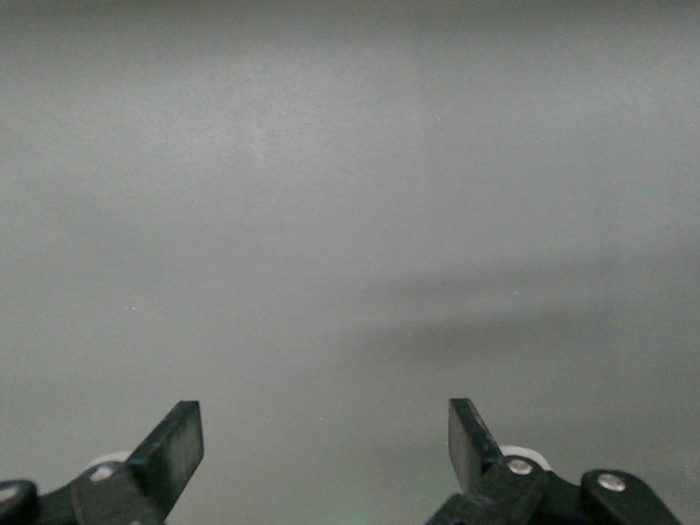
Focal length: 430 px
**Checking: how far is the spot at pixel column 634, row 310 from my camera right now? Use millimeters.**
approximately 590 millimetres

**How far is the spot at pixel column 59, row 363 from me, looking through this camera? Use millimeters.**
approximately 610 millimetres

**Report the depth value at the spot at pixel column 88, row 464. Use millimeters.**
approximately 638 millimetres

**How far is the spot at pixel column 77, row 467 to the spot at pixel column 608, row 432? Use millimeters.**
approximately 802 millimetres

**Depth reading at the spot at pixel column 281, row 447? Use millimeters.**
approximately 633 millimetres

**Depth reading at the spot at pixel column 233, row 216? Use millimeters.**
approximately 569 millimetres

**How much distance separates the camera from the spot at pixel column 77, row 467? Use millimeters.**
approximately 639 millimetres

